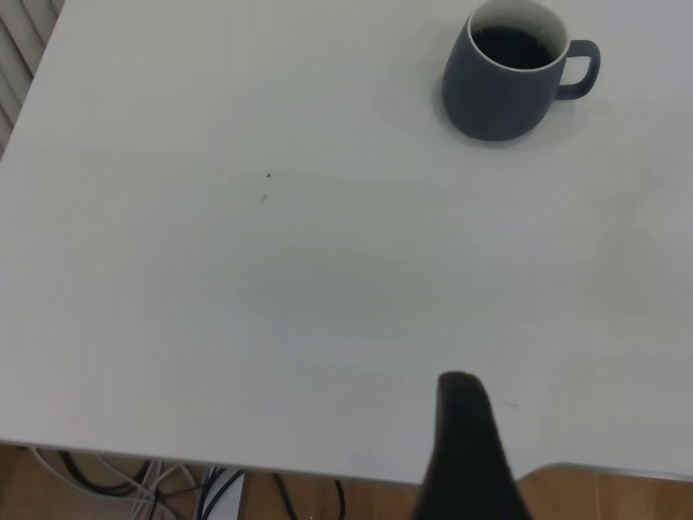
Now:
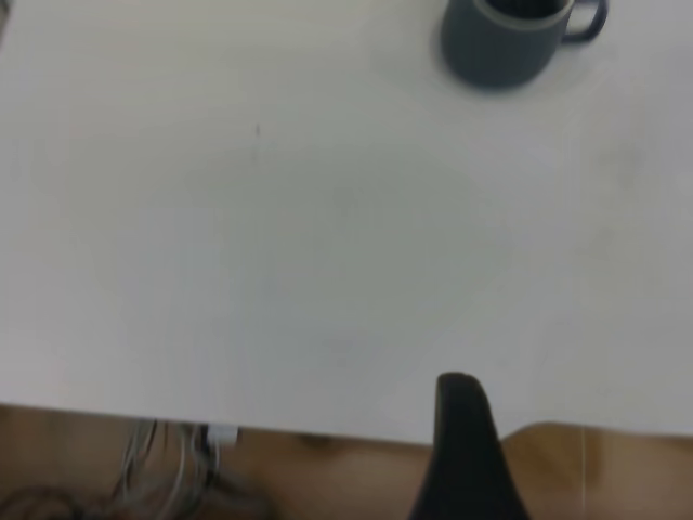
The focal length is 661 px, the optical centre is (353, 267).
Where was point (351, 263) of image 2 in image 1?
[357, 302]
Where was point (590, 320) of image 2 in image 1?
[601, 358]
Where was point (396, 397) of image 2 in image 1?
[405, 436]
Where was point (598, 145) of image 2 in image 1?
[598, 191]
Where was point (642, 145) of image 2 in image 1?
[642, 191]
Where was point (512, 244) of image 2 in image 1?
[518, 283]
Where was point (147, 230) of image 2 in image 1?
[155, 269]
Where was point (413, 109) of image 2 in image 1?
[416, 158]
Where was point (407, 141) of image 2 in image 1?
[411, 186]
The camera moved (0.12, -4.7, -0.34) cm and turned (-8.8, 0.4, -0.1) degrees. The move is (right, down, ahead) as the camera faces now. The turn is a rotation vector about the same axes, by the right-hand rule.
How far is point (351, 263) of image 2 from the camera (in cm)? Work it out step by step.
Same point in image 1: (357, 302)
Lens distortion: small
Corrected for the turn = (357, 302) rotated by (8.8, -0.4, 0.1) degrees = (352, 200)
Parallax in y = 200 − 263 = -63 px
Pixels from centre = 200 − 267 = -67 px
Depth = (focal length × move down − pixels from centre × move ahead) / parallax = (661 × (-4.7) − (-67) × (-0.34)) / (-63) = (-3106.7 − 22.78) / (-63) = -3129.48 / (-63) = 49.7 cm
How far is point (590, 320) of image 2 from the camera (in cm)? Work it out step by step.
Same point in image 1: (601, 358)
Lens distortion: small
Corrected for the turn = (601, 358) rotated by (8.8, -0.4, 0.1) degrees = (593, 256)
Parallax in y = 256 − 320 = -64 px
Pixels from centre = 256 − 267 = -11 px
Depth = (focal length × move down − pixels from centre × move ahead) / parallax = (661 × (-4.7) − (-11) × (-0.34)) / (-64) = (-3106.7 − 3.74) / (-64) = -3110.44 / (-64) = 48.6 cm
